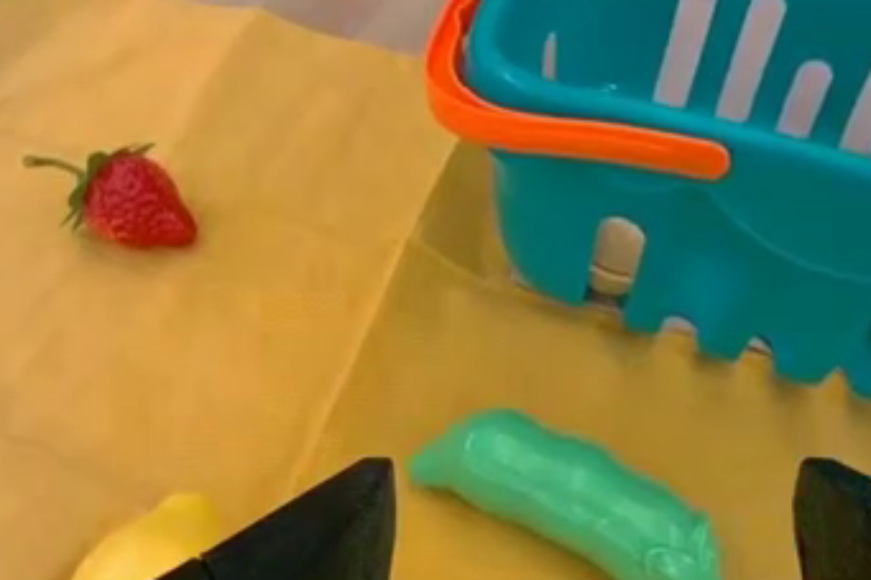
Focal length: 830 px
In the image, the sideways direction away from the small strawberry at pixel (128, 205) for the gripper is right.
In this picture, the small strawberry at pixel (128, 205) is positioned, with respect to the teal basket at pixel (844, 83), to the left.
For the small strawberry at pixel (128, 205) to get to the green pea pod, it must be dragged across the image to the right.
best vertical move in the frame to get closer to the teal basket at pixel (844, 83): up
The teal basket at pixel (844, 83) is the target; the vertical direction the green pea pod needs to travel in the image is up.
